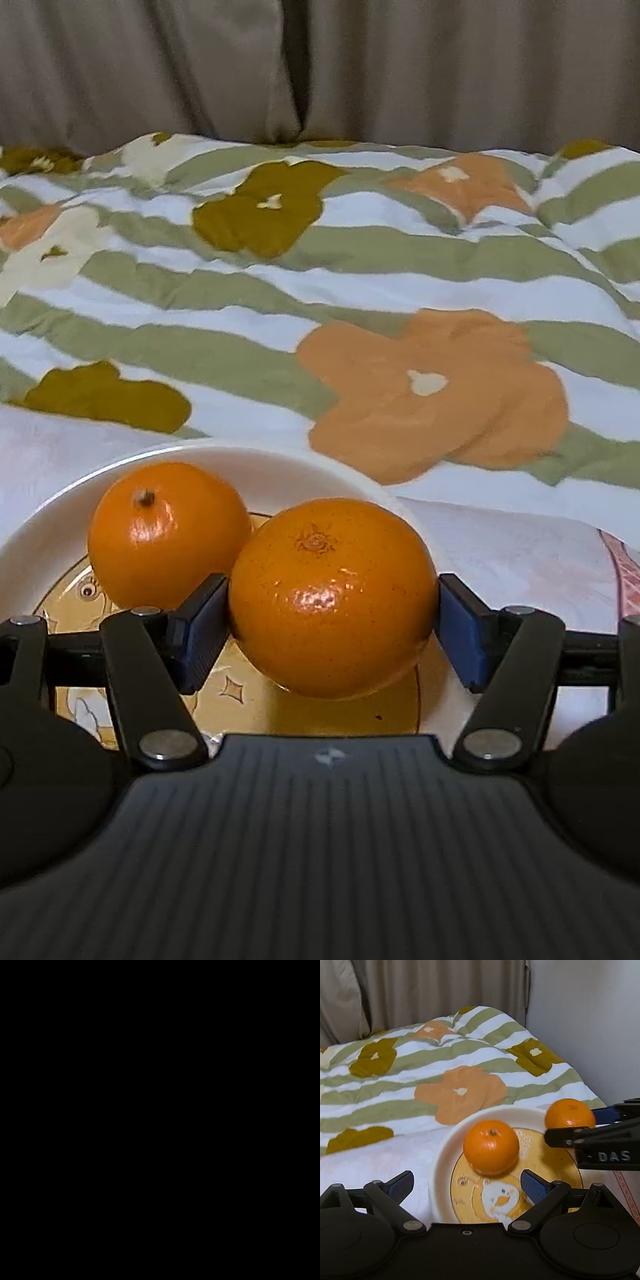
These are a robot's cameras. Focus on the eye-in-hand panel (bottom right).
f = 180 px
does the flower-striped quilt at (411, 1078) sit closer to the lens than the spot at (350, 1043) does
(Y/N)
Y.
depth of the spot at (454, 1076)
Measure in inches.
Roughly 24.1 inches.
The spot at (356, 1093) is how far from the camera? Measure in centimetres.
Roughly 57.8 centimetres.
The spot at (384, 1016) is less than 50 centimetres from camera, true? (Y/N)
N.
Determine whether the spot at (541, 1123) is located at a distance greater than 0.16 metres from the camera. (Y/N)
Y.
